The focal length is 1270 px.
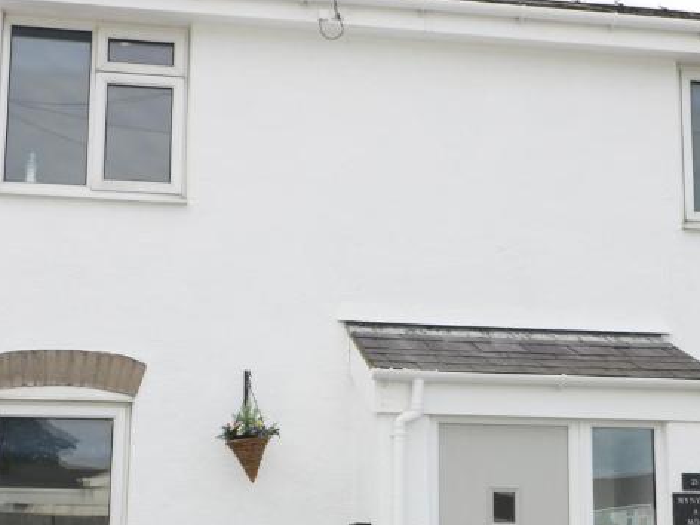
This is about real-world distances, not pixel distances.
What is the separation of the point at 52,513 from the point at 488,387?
286 centimetres

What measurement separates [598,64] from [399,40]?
1492 millimetres

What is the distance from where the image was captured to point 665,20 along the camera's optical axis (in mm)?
9068

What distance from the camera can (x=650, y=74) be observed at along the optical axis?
9.36m

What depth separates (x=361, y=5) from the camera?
8756 millimetres

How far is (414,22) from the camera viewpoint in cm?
884

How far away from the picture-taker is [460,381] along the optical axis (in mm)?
7637

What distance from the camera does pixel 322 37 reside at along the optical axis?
29.1 feet

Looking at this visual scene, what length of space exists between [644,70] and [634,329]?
1.94 m

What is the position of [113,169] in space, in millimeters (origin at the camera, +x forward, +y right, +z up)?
(8577, -1581, 616)

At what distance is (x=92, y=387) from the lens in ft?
26.5

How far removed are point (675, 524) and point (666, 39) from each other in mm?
3524

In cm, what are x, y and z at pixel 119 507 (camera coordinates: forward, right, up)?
(801, -146, -156)

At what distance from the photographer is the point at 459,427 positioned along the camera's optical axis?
779 cm

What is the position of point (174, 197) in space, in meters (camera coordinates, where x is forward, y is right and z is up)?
(8.45, -1.16, 0.42)

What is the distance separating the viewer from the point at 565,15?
29.4ft
